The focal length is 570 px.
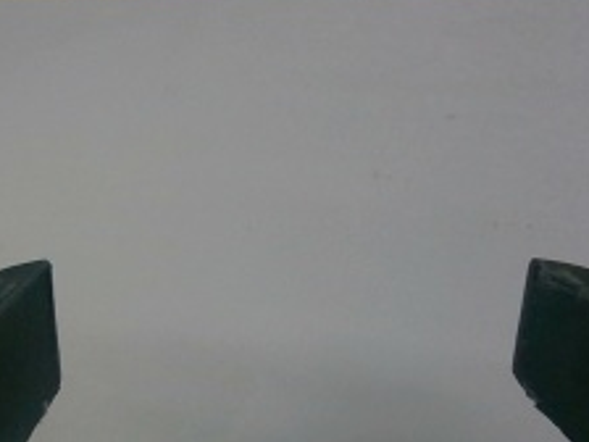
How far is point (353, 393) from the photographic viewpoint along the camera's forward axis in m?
0.182

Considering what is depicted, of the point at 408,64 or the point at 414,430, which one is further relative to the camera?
the point at 408,64

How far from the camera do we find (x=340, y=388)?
18.3cm

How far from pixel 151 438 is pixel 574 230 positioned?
0.168m

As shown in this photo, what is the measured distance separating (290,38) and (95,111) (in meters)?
0.118

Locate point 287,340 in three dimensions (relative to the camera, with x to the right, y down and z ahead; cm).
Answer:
(-0.3, 4.1, 19.6)

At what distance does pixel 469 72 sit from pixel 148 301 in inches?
7.60

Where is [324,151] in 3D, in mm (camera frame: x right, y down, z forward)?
(13, -31, 264)

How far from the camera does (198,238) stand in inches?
9.18

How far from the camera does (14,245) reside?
238mm

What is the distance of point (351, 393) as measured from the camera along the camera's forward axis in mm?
182

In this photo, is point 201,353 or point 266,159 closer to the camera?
point 201,353

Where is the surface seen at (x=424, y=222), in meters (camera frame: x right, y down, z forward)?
(0.050, 0.001, 0.230)

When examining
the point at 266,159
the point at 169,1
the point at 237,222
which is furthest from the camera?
the point at 169,1

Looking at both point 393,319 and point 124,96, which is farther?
point 124,96

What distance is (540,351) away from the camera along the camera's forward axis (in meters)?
0.092

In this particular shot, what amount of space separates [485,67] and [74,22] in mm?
264

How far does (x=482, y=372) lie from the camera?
184mm

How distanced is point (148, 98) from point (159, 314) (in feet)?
0.474

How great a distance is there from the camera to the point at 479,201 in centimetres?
23.5

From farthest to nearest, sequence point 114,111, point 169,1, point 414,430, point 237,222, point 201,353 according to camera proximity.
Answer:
point 169,1 > point 114,111 > point 237,222 > point 201,353 > point 414,430

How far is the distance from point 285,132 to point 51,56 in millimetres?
180

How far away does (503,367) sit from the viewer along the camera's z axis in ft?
0.608
